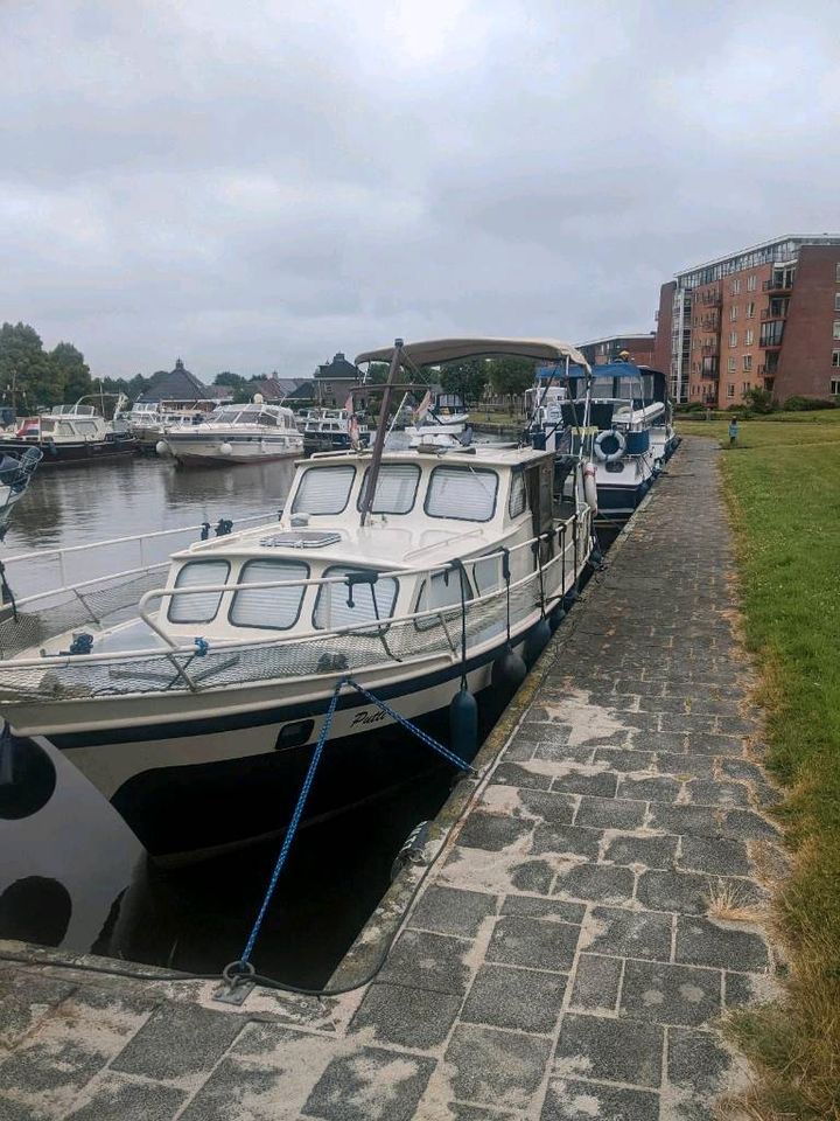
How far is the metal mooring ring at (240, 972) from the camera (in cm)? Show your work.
Edges: (222, 973), (255, 973)
Actual span ≈ 16.7 cm
Span in pixels = 255 − 222 = 33 px
Focal length ≈ 840 px
Depth = focal length × actual span ÷ span in pixels = 840 × 16.7 ÷ 33 = 425.1 cm
